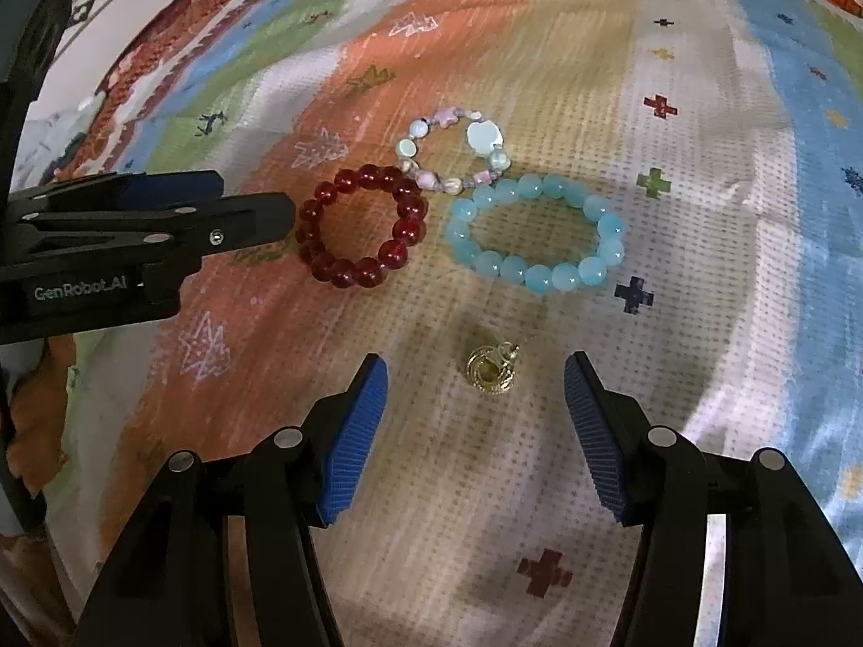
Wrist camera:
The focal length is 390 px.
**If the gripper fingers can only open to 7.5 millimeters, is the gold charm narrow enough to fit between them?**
No

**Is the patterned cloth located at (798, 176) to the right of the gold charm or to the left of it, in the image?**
Right

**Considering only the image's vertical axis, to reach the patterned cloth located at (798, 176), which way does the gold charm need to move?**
Up

